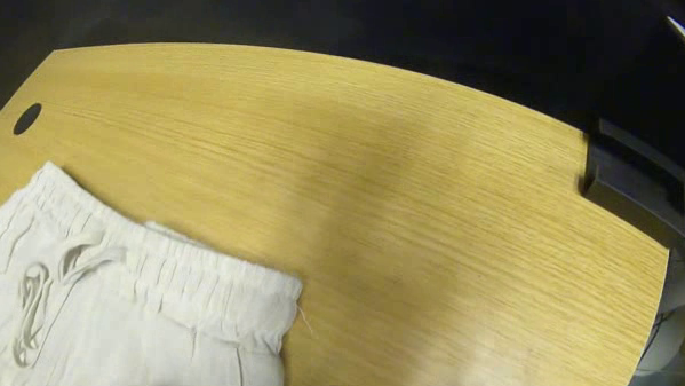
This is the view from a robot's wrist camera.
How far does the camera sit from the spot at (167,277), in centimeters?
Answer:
Approx. 16.2cm.
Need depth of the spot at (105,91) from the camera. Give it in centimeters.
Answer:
Approx. 30.9cm.
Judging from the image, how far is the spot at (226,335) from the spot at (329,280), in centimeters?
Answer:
Approx. 6.1cm.
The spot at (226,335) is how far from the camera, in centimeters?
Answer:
Approx. 14.6cm.
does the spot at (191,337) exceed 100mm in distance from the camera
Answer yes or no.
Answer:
Yes.
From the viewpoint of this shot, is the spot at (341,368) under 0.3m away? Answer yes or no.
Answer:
Yes.
